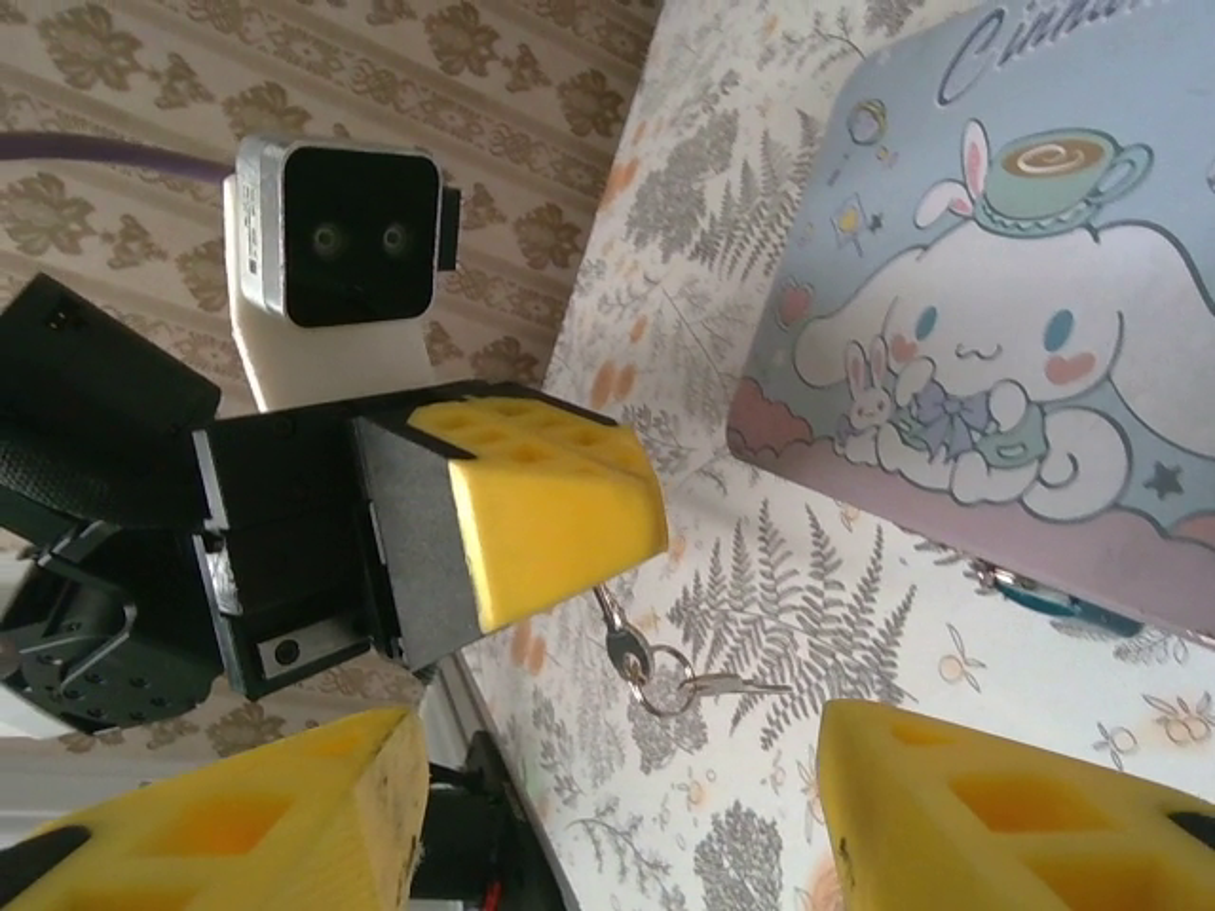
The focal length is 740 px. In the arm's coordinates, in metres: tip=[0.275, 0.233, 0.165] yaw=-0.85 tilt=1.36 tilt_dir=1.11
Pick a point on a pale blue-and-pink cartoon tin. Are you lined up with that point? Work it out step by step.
Pale blue-and-pink cartoon tin: pixel (988, 342)
Spot straight below the gripper: (1030, 806)
Gap right in the image ~ 0.030 m, ignoring height (the point only appears left of the landing spot because of the viewpoint)
Gap up in the image ~ 0.084 m
Image right, in the arm's axes = (cos(yaw), sin(yaw)) = (cos(-0.85), sin(-0.85)) = (0.660, -0.751)
Image up, in the arm's axes = (-sin(yaw), cos(yaw)) = (0.751, 0.660)
Move = gap right * image right + gap up * image up = 0.030 * (0.660, -0.751) + 0.084 * (0.751, 0.660) = (0.083, 0.033) m
New position = tip + move = (0.275, 0.233) + (0.083, 0.033) = (0.358, 0.266) m
Distance to move = sqrt(0.083**2 + 0.033**2) = 0.089 m
Lined up (within 0.02 m)? 0.089 >= 0.02, so no
